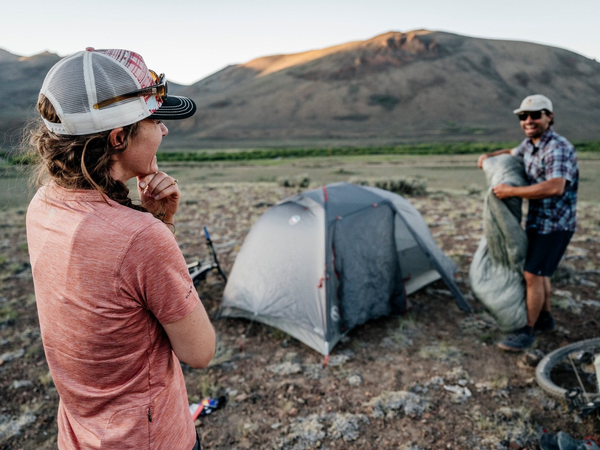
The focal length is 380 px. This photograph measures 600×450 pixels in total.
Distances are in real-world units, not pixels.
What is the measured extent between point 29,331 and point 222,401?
3254mm

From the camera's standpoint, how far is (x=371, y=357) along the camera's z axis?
4234 mm

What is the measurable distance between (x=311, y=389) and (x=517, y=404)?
1868 mm

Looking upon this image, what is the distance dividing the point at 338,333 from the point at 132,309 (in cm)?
360

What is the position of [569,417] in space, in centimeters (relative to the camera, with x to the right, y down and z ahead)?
(226, 162, 316)

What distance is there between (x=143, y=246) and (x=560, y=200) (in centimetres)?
392

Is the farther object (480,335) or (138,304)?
(480,335)

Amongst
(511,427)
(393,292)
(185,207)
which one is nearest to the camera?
(511,427)

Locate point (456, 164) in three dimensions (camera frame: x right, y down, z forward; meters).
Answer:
(12.07, -4.63, 29.07)

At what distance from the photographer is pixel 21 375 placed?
4.21 m

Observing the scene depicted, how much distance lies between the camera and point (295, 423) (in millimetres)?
3348

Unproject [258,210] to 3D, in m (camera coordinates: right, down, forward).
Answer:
(-1.29, -0.44, 11.73)

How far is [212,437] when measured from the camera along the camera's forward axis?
326 cm

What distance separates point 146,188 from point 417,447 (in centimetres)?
290

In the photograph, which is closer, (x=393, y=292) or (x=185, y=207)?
(x=393, y=292)

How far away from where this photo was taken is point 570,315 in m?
4.73

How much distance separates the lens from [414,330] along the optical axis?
15.4 ft

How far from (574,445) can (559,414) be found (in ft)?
1.74

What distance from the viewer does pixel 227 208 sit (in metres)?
12.4

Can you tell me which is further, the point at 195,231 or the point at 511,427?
the point at 195,231

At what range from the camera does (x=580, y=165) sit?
2480 centimetres

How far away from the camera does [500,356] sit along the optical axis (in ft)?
13.3

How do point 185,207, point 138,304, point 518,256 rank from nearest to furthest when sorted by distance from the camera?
point 138,304
point 518,256
point 185,207
